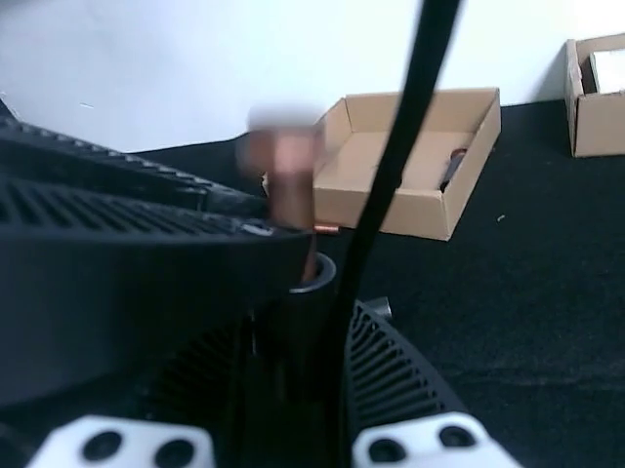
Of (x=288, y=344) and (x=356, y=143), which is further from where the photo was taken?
(x=356, y=143)

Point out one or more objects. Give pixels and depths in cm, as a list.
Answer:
- upright dark cylindrical sleeve (311,277): 10.7 cm

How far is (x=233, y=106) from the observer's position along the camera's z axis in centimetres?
52.8

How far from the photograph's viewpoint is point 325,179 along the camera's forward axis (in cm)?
43.2

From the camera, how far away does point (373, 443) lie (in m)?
0.075

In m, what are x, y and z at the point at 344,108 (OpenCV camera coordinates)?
(0.038, -0.127, 0.474)

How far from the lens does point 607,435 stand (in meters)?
0.189

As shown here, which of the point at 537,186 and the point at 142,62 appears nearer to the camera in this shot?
the point at 537,186

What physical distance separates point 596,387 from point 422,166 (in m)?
0.237

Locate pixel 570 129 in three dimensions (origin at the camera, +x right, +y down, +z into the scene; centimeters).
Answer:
(21.2, -7.9, 35.9)

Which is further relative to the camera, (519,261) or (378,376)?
(519,261)

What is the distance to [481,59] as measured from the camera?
0.422m

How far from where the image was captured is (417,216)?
305 mm

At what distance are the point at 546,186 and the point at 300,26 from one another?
28.2 centimetres

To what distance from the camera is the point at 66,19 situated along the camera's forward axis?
0.509 metres

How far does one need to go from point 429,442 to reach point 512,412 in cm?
16.3

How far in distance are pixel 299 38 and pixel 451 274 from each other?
0.301 meters

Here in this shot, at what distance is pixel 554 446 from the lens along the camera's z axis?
0.193m
